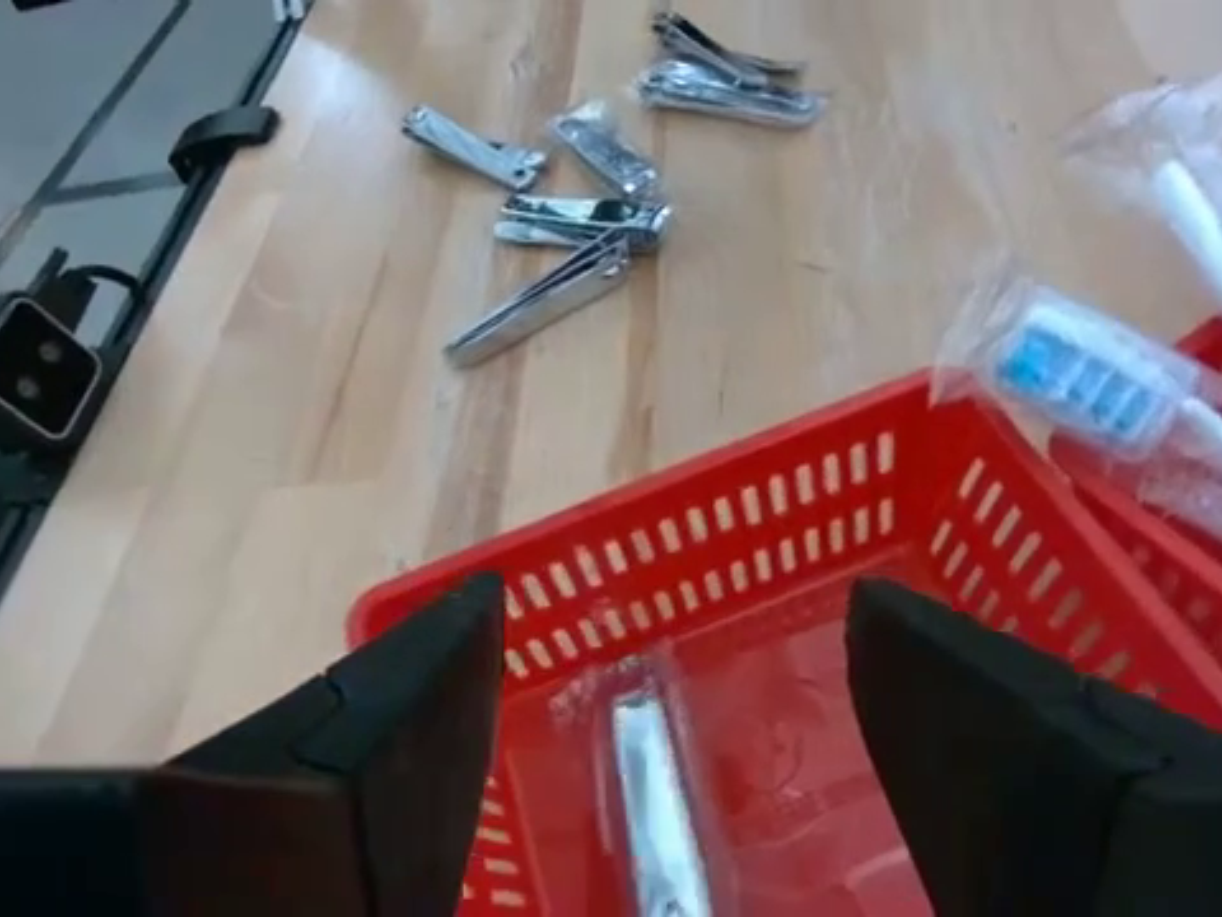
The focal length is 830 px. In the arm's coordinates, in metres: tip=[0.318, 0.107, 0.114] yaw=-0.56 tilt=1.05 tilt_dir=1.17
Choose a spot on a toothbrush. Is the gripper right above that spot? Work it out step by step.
Toothbrush: pixel (1080, 370)
Going straight down, the gripper lands at: (763, 827)
Gap right in the image: about 0.076 m
Gap up in the image: about 0.059 m
Image right, in the arm's axes = (cos(yaw), sin(yaw)) = (cos(-0.56), sin(-0.56)) = (0.847, -0.531)
Image up, in the arm's axes = (-sin(yaw), cos(yaw)) = (0.531, 0.847)
Move = gap right * image right + gap up * image up = 0.076 * (0.847, -0.531) + 0.059 * (0.531, 0.847) = (0.096, 0.010) m
Target = tip + move = (0.318, 0.107) + (0.096, 0.010) = (0.414, 0.117) m
Distance to move = sqrt(0.096^2 + 0.010^2) = 0.097 m
Lined up (within 0.02 m)? 0.097 >= 0.02, so no
